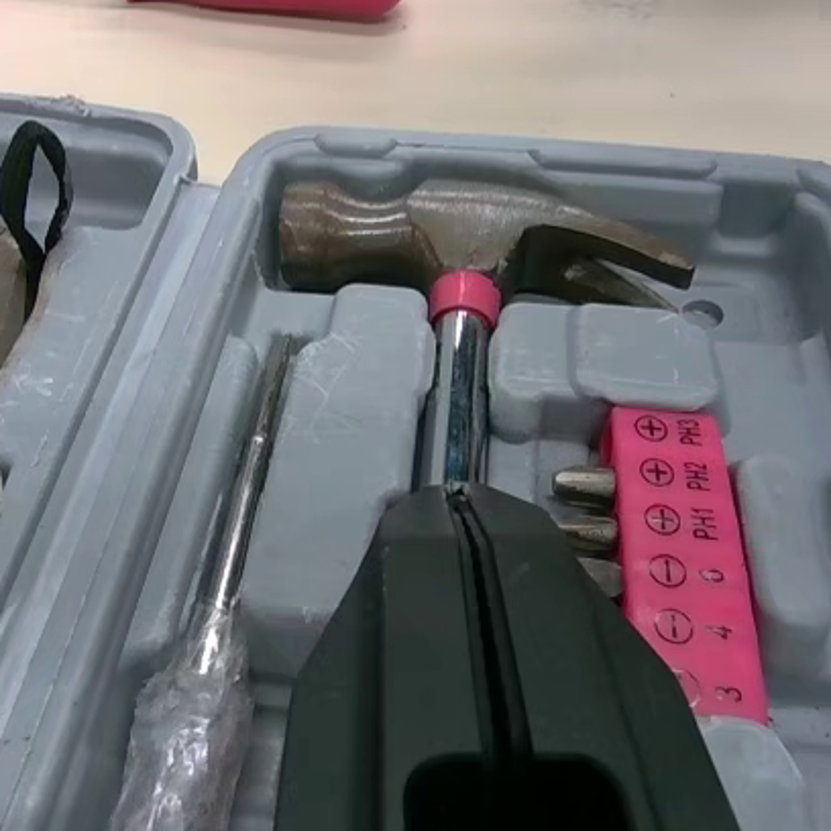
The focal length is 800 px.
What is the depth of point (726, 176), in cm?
14.7
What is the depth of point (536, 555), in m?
0.079
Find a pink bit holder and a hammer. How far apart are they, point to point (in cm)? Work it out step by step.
Pink bit holder: pixel (671, 546), depth ~ 10.4 cm
Hammer: pixel (457, 243), depth ~ 14.0 cm
Difference in the image plane ~ 5.5 cm
Depth difference = 14.0 - 10.4 = 3.6 cm
Distance = sqrt(difference in the image plane**2 + depth difference**2) = sqrt(5.5**2 + 3.6**2) = 6.6 cm
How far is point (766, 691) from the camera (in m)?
0.093
